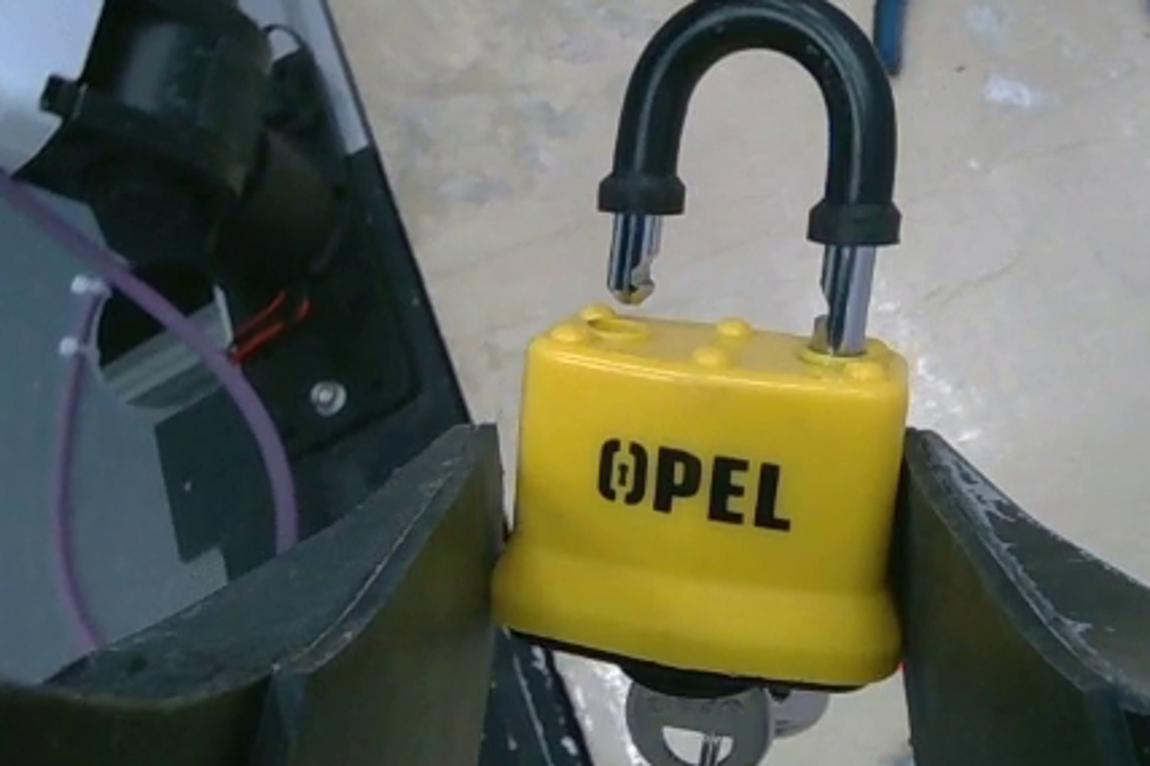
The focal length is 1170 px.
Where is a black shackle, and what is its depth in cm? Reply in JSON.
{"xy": [764, 14], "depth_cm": 13.3}
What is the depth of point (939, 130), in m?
0.460
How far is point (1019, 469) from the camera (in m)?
0.397
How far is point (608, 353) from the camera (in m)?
0.128
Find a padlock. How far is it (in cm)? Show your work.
Position in the image: (708, 477)
Endpoints: (541, 335), (885, 346)
Apparent size = sqrt((885 - 541)**2 + (346 - 335)**2) = 344 px
Actual size ~ 4.0 cm
Distance = focal length * actual size / apparent size = 1170 * 4.0 / 344 = 13.6 cm
